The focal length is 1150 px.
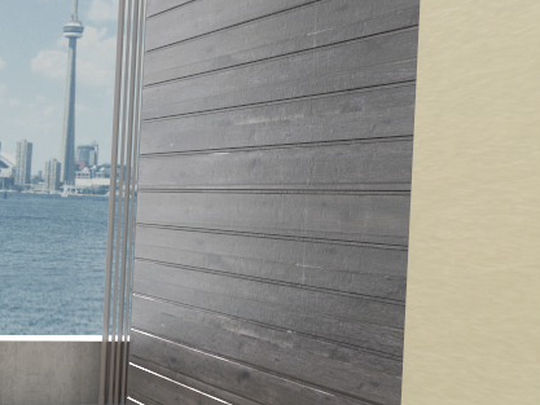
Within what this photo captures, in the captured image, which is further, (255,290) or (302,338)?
(255,290)

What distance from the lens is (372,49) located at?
282 cm

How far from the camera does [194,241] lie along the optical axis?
371 centimetres

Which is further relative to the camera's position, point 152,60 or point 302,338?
point 152,60

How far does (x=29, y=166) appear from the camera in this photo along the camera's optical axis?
3373 centimetres

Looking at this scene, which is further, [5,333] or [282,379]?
[5,333]

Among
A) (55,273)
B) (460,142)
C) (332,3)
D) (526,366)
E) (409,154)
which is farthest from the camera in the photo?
(55,273)

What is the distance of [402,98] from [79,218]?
31493 millimetres

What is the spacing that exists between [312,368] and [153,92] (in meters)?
1.47

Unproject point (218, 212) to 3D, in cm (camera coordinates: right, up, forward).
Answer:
(-16, -3, 356)

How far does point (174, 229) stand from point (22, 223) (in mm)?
30653

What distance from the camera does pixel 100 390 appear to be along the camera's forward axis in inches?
182

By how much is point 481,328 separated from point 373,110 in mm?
1837

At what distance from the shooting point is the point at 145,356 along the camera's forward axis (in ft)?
13.3

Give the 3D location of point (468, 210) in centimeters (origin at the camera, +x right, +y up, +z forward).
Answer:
(17, -1, 102)

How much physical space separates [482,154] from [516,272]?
0.36 ft

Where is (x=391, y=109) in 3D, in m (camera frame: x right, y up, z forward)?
(0.28, 0.22, 2.74)

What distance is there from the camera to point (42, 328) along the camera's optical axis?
3366cm

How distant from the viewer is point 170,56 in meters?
3.97

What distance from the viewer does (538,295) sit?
3.09 feet

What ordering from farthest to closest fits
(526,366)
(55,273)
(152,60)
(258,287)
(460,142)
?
(55,273), (152,60), (258,287), (460,142), (526,366)

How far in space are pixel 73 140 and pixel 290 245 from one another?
3115cm

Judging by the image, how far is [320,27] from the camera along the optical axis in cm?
305
